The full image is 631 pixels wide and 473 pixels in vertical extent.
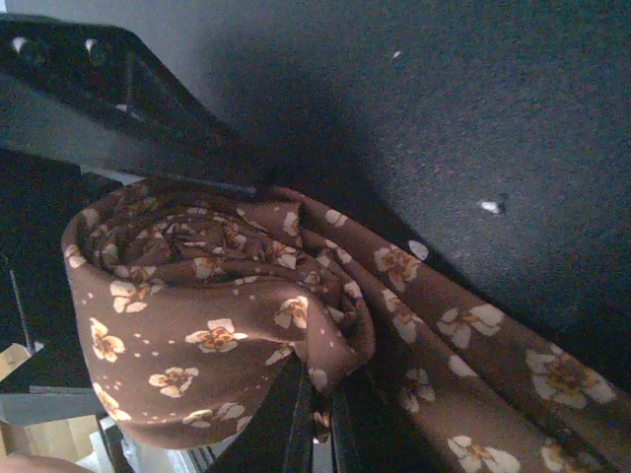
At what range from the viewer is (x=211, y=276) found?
81mm

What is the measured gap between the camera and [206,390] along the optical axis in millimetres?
83

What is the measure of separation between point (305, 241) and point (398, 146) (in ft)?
0.10

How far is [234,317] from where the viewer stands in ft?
0.25

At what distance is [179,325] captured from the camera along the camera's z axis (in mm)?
76

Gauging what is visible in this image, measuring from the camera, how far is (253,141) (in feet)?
0.37

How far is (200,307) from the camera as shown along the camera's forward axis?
75mm

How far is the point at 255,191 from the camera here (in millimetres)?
96

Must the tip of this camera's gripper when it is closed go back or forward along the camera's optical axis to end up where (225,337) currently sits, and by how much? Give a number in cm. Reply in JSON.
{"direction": "back", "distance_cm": 1.7}

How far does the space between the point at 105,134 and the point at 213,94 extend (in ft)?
0.16

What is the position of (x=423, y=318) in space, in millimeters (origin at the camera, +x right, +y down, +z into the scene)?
(21, 15, 73)

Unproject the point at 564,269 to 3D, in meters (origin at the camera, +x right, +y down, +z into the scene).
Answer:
(0.038, 0.005, 0.057)

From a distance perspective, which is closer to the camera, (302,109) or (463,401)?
(463,401)

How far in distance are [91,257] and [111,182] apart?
7.7 cm

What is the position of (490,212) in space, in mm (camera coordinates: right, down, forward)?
(30, -4, 64)

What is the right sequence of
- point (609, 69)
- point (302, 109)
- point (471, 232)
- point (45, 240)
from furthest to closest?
point (45, 240) > point (302, 109) > point (471, 232) > point (609, 69)

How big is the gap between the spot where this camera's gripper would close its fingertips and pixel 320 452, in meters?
0.05

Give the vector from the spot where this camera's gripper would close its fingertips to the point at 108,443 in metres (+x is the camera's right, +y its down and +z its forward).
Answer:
(-0.382, 0.352, 0.618)

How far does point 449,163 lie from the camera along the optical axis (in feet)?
0.22

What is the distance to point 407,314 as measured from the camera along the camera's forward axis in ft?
0.24

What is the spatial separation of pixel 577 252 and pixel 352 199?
45 mm

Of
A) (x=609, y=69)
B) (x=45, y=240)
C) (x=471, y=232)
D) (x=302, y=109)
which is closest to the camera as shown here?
(x=609, y=69)

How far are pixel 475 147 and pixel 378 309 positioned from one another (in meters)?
0.04

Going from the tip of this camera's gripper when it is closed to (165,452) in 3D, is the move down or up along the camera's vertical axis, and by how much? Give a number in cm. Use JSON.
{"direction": "down", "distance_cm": 16.9}

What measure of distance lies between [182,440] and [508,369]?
0.240 ft

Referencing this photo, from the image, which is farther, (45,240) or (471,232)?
(45,240)

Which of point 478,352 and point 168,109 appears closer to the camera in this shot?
point 478,352
